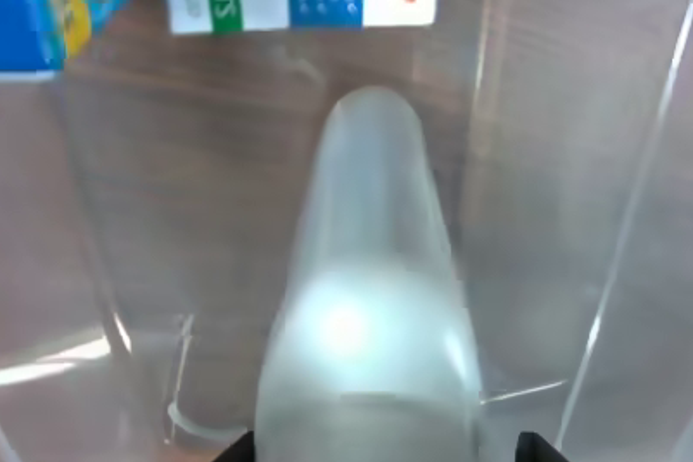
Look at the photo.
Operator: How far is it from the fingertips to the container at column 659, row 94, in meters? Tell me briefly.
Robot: The container at column 659, row 94 is 0.143 meters away.
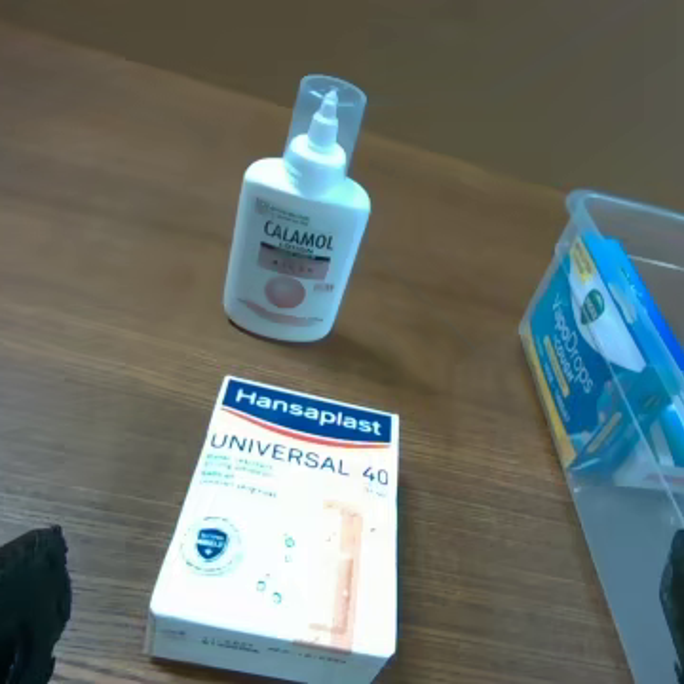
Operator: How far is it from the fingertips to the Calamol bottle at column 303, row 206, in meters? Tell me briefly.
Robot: The Calamol bottle at column 303, row 206 is 0.217 meters away.
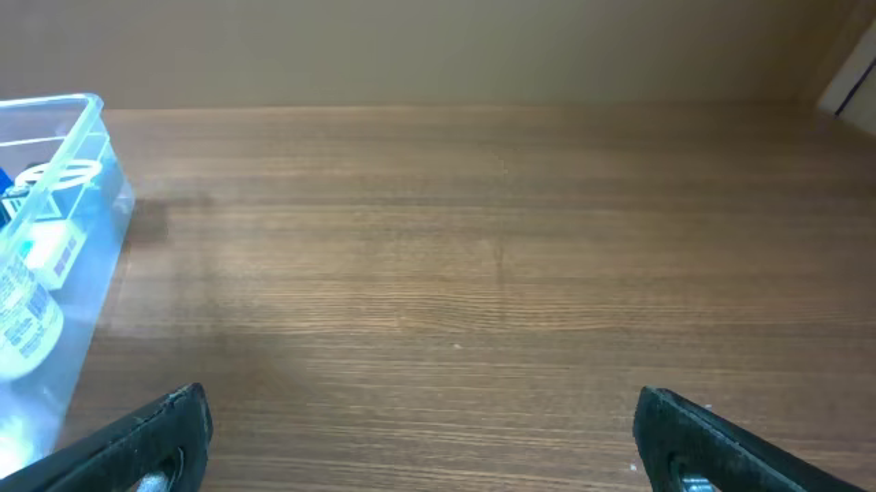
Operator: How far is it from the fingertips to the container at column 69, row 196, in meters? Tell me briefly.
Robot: The container at column 69, row 196 is 0.373 meters away.
